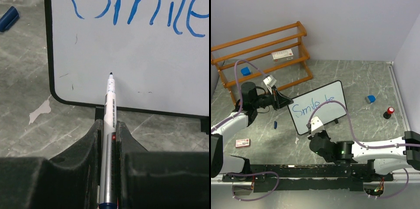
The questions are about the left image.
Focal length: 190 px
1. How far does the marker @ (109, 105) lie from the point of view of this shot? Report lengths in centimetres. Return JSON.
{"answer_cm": 16}
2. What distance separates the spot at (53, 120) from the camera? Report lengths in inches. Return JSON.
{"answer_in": 10}
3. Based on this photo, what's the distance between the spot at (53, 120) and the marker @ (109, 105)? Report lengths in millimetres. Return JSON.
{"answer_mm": 124}
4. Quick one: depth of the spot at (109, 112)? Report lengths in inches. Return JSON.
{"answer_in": 6}
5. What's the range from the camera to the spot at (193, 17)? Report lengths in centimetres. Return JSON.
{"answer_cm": 18}
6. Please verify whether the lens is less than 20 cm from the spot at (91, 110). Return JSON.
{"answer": false}
